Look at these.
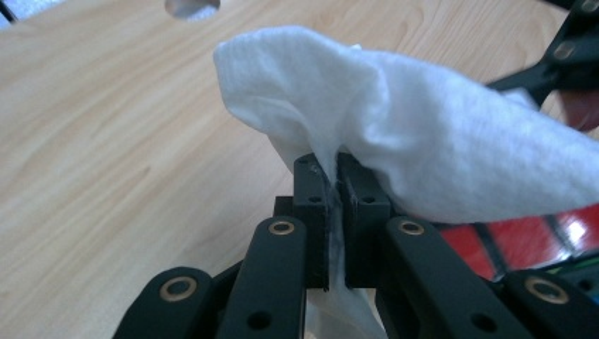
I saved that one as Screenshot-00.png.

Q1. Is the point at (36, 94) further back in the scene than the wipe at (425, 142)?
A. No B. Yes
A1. B

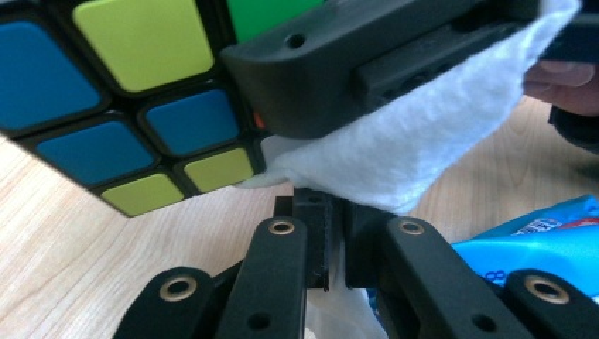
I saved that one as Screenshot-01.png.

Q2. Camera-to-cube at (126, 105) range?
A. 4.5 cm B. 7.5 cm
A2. A

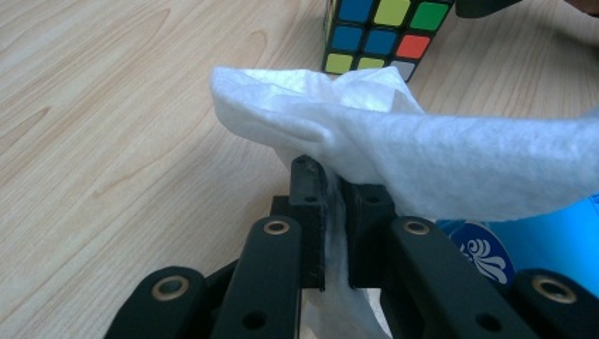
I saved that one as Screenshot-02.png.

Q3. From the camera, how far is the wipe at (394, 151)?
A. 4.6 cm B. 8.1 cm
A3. B

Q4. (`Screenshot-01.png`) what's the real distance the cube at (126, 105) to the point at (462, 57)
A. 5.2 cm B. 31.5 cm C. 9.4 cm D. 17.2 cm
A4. A

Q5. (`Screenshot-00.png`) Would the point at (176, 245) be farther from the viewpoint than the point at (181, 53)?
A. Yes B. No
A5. B

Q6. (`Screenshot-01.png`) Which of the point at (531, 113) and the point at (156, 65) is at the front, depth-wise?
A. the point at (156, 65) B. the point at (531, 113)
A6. A

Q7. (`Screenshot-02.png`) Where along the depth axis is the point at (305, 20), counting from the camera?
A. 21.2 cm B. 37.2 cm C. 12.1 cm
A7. A

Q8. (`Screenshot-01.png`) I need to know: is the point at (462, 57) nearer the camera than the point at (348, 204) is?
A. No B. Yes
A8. B

